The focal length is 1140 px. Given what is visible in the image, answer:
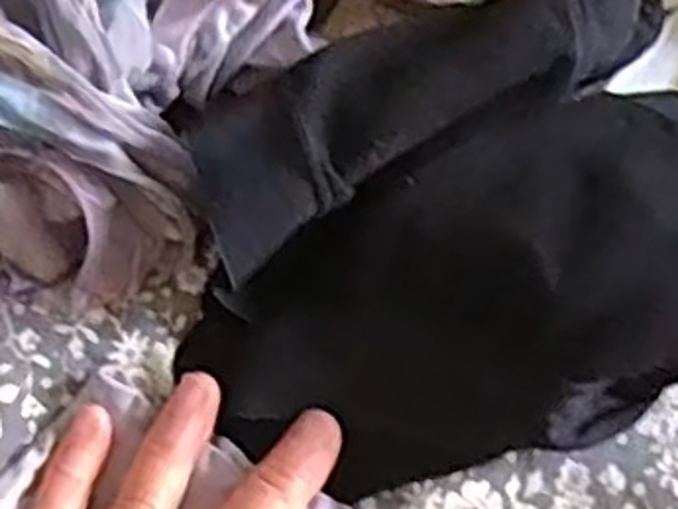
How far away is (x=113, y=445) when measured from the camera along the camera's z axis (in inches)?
12.51

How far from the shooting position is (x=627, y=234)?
0.29 meters

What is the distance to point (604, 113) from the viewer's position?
1.056 ft

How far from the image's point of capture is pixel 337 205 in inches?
12.15

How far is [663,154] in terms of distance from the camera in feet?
1.02

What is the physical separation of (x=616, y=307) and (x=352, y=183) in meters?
0.08

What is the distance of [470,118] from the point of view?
0.31 metres

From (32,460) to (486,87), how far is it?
16.2 cm

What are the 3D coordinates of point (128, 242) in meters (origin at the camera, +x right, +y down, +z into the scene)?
(-0.061, -0.003, 0.331)

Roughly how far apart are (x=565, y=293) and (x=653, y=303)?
22mm

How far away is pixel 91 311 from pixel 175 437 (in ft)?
0.16

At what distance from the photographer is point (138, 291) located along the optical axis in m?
0.33

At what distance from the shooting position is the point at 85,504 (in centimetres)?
31.2

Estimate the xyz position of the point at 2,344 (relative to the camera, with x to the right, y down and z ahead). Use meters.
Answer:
(-0.096, 0.026, 0.326)

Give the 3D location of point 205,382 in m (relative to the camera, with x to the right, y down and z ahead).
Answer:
(-0.037, 0.036, 0.317)

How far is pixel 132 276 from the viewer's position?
333 mm
